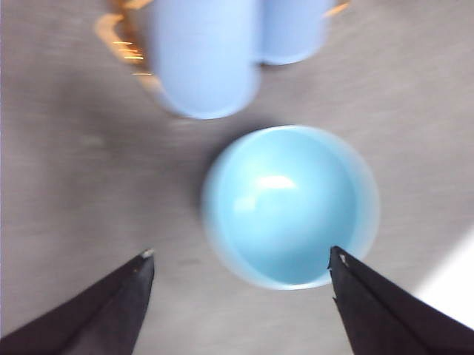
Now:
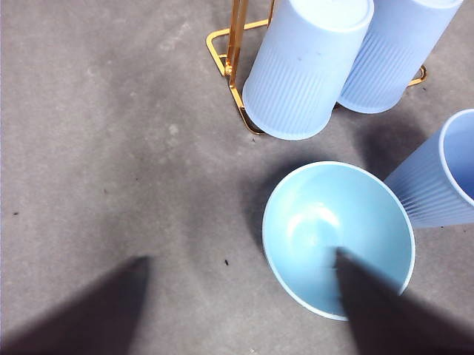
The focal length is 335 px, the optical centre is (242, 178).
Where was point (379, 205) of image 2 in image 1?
[324, 158]
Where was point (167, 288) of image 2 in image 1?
hidden
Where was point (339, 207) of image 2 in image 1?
[288, 170]
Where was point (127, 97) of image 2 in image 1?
[32, 121]
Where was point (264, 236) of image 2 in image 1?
[213, 229]
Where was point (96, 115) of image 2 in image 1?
[5, 150]
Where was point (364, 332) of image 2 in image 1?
on the gripper
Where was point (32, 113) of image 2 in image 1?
out of view
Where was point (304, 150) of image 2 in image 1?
[239, 120]
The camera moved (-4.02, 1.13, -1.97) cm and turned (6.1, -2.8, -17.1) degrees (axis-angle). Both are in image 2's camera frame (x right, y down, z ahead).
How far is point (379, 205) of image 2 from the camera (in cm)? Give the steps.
In image 1: (324, 158)
Lens distortion: small
With the camera's turn undone = (324, 158) rotated by (-6.1, 2.8, 17.1) degrees = (339, 221)
Shift in x = 339 - 379 = -40 px
Pixels from centre = 339 - 242 = 97 px
Depth = (focal length * move right - pixels from centre * move ahead) / shift = (335 * (-4.02) - 97 * (-1.97)) / (-40) = (-1346.7 - (-191.09)) / (-40) = -1155.61 / (-40) = 28.9 cm
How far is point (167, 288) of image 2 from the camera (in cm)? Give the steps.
In image 1: hidden, so can't triangulate
Estimated depth ~ 28.6 cm
